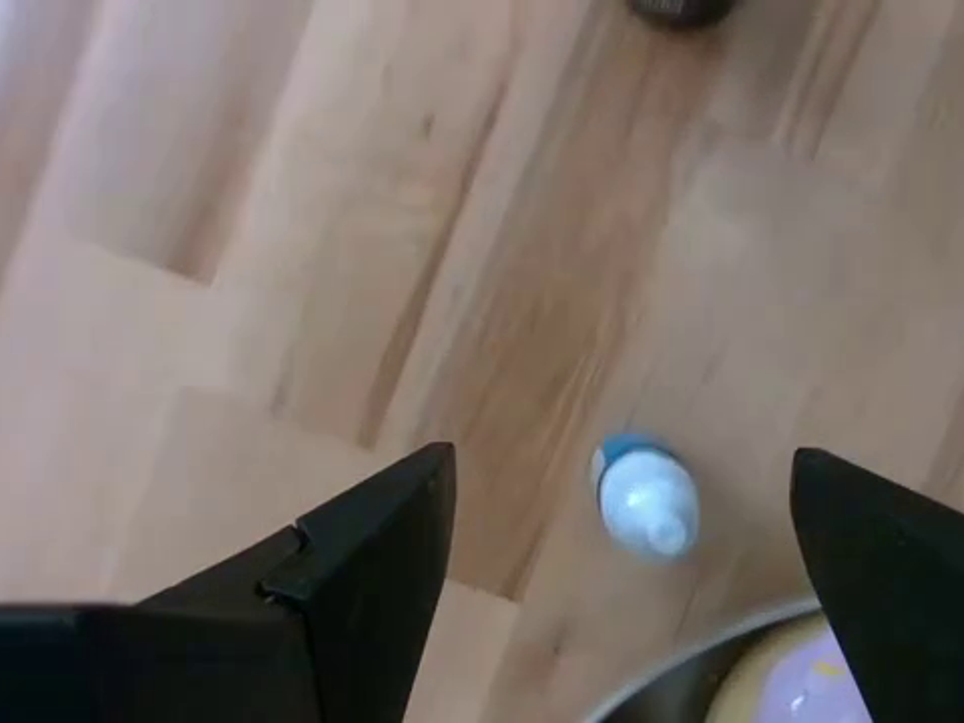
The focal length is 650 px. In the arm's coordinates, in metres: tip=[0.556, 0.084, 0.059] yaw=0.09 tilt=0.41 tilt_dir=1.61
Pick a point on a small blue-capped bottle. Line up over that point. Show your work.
Small blue-capped bottle: at (645, 491)
Spot straight below the gripper: (637, 479)
Offset right in the picture ≈ 0.001 m
Offset up in the picture ≈ -0.002 m
Picture right, in the arm's axes = (cos(yaw), sin(yaw)) = (cos(0.09), sin(0.09)) = (0.996, 0.090)
Picture up, in the arm's axes = (-sin(yaw), cos(yaw)) = (-0.090, 0.996)
Move = offset right × picture right + offset up × picture up = 0.001 × (0.996, 0.090) + (-0.002) × (-0.090, 0.996) = (0.001, -0.002) m
New position = tip + move = (0.556, 0.084) + (0.001, -0.002) = (0.557, 0.082) m
Distance to move = √(0.001² + (-0.002)²) = 0.002 m
Lined up to begin with (within 0.02 m)? 0.002 < 0.02, so yes
